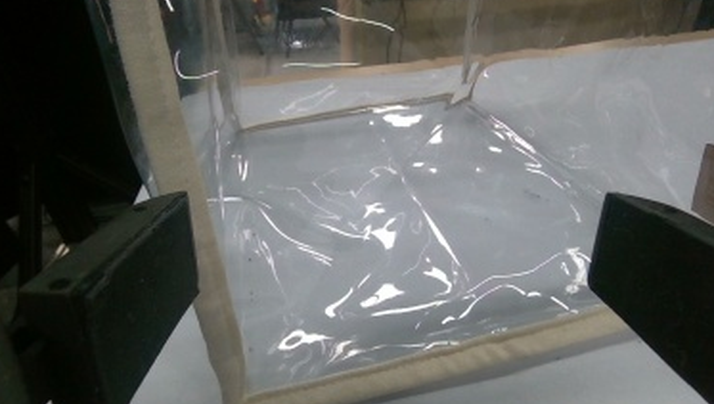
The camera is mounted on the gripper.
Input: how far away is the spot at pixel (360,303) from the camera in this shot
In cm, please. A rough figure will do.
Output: 17
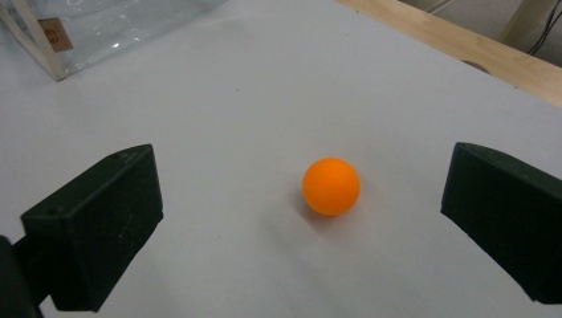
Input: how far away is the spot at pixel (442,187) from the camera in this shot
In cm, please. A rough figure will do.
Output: 22
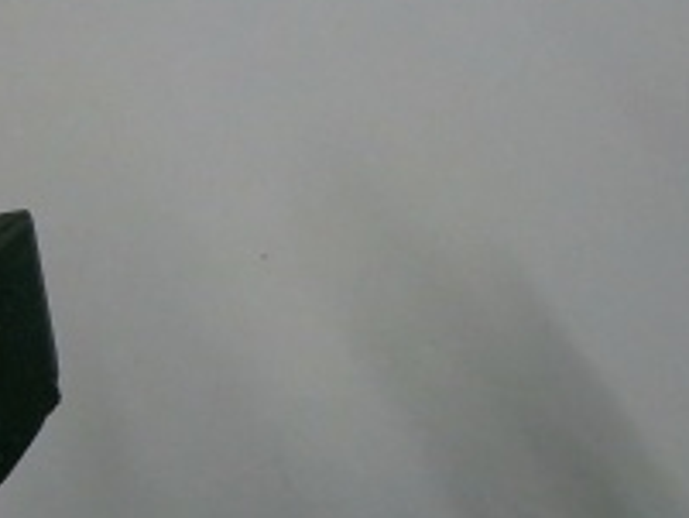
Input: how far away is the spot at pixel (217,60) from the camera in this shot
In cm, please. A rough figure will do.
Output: 18
